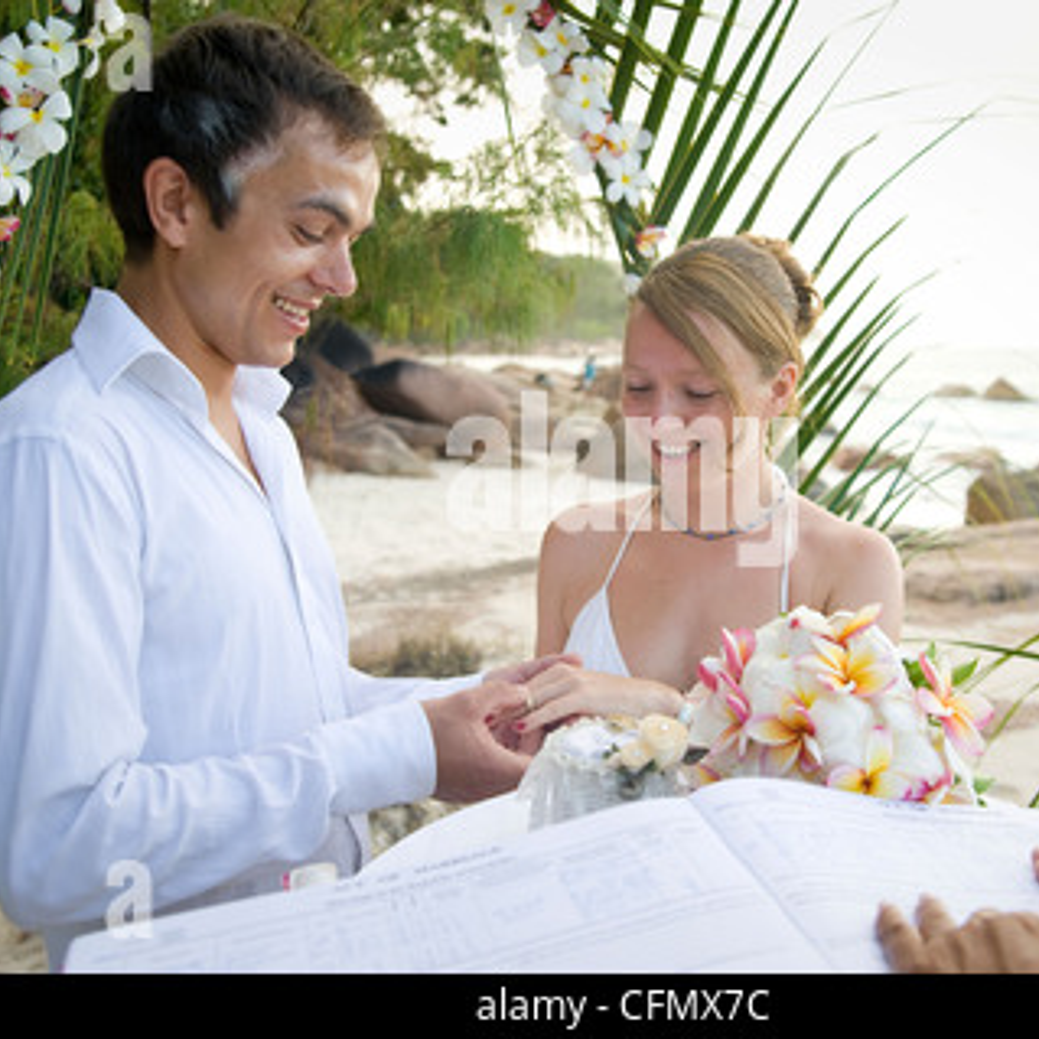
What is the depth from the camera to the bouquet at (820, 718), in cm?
124.0
